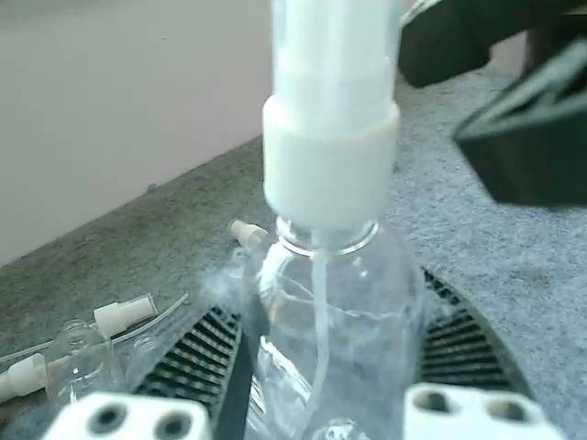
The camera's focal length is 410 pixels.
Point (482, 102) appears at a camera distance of 0.532 m.
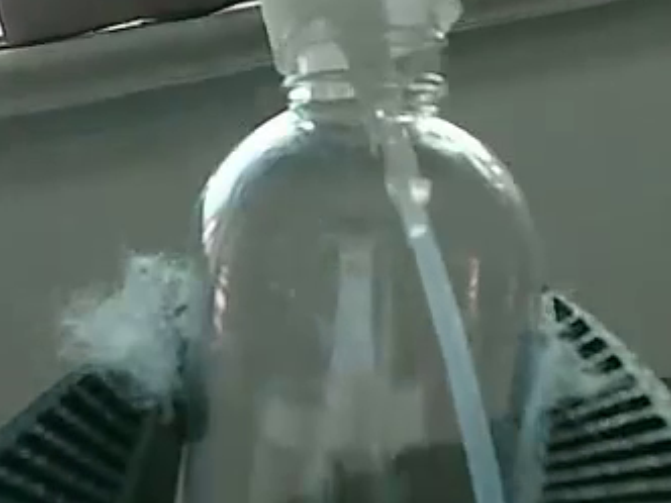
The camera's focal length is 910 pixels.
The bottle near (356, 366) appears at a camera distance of 0.111 m.
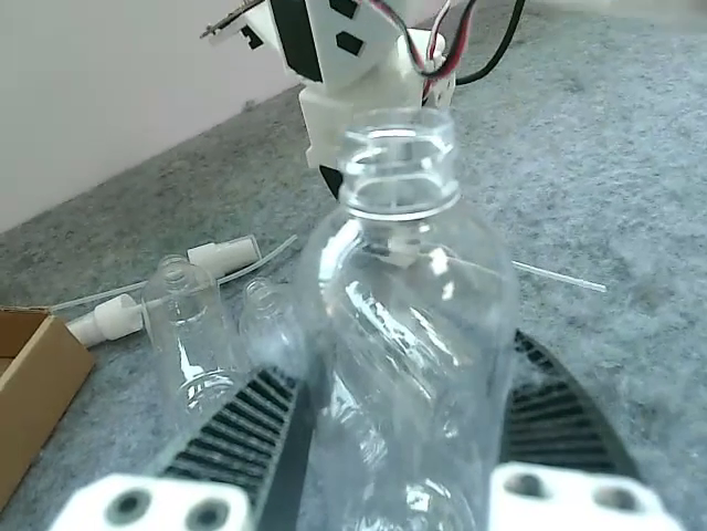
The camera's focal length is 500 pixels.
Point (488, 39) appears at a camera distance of 0.472 m.
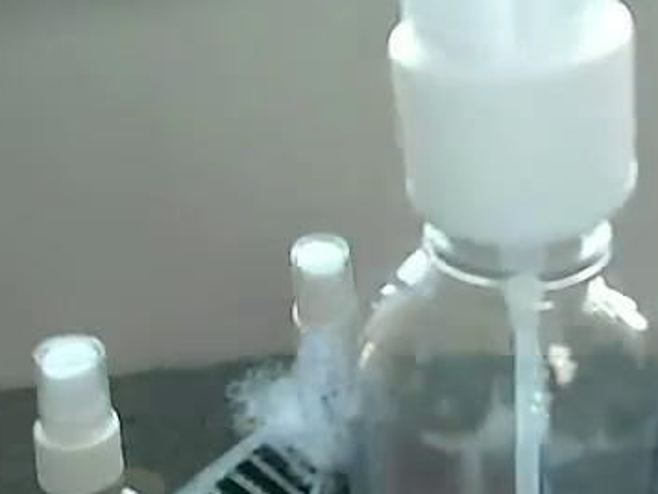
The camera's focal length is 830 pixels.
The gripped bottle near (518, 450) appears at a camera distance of 0.103 m.
